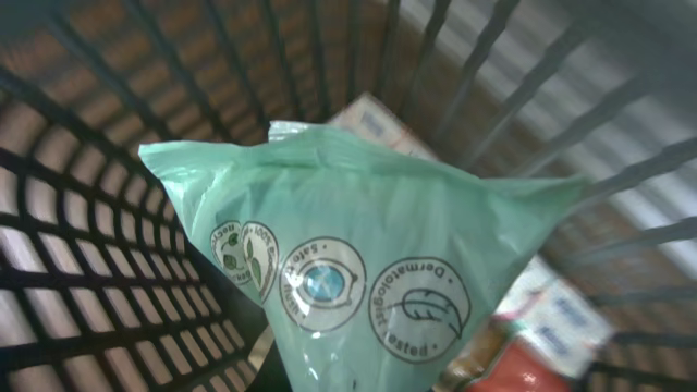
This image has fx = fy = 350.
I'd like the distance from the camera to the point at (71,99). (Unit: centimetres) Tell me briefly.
The point at (71,99) lies at roughly 19.8 centimetres from the camera.

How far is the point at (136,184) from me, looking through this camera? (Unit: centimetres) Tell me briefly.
The point at (136,184) has a depth from the camera of 26.6 centimetres.

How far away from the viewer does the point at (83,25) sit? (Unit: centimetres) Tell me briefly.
Measured from the camera, the point at (83,25) is 17.6 centimetres away.

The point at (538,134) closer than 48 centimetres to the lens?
yes

